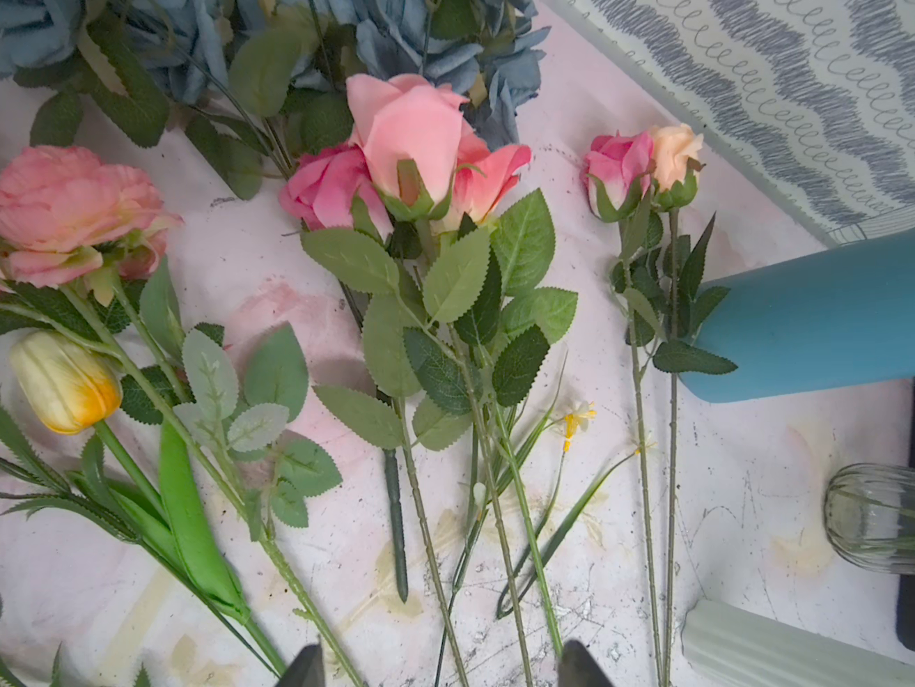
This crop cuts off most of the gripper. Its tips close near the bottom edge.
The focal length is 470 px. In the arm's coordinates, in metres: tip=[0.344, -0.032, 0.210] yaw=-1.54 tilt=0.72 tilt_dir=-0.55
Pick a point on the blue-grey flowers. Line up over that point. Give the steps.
Blue-grey flowers: pixel (421, 41)
Where the gripper would land: (295, 536)
Offset right in the picture ≈ 0.049 m
Offset up in the picture ≈ 0.255 m
Picture right, in the arm's axes = (cos(yaw), sin(yaw)) = (cos(-1.54), sin(-1.54)) = (0.031, -1.000)
Picture up, in the arm's axes = (-sin(yaw), cos(yaw)) = (1.000, 0.031)
Move = offset right × picture right + offset up × picture up = 0.049 × (0.031, -1.000) + 0.255 × (1.000, 0.031) = (0.257, -0.041) m
Target = tip + move = (0.344, -0.032) + (0.257, -0.041) = (0.601, -0.073) m
Distance to move = √(0.257² + (-0.041)²) = 0.260 m
Lined up to begin with (within 0.02 m)? 0.260 ≥ 0.02, so no
